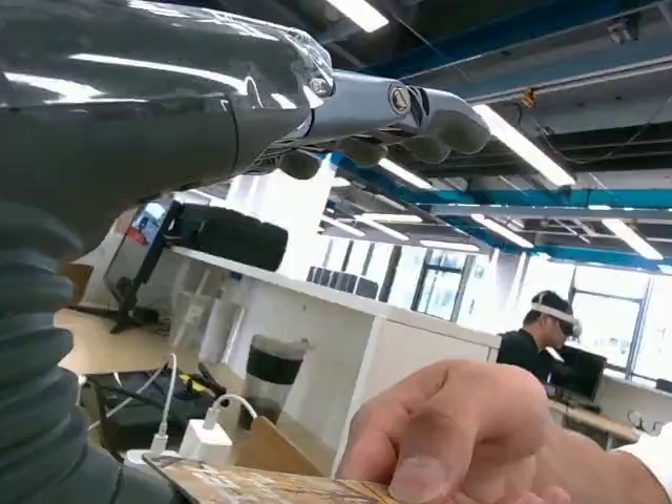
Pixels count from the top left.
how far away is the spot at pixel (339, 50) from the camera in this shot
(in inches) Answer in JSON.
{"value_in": 141.5}
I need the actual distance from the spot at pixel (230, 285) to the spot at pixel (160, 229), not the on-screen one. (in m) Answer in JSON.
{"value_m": 0.213}
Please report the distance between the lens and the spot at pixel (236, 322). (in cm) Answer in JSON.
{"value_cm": 110.8}
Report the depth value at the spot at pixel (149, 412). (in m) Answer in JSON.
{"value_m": 0.553}
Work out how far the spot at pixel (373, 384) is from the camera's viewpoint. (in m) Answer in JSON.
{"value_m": 0.437}
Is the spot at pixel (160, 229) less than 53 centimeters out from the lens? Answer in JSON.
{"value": false}
